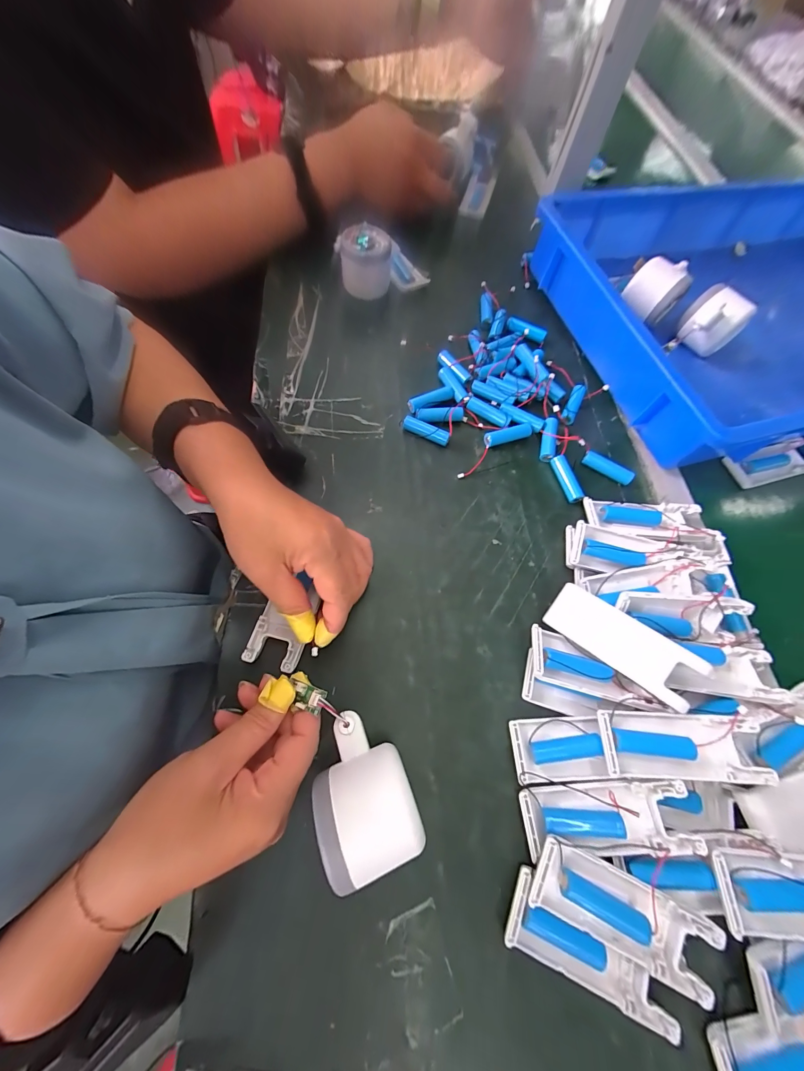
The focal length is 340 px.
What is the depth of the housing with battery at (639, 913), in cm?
20.9
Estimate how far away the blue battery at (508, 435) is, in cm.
35.4
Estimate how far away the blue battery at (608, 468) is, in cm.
34.9
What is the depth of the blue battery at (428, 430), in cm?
34.8
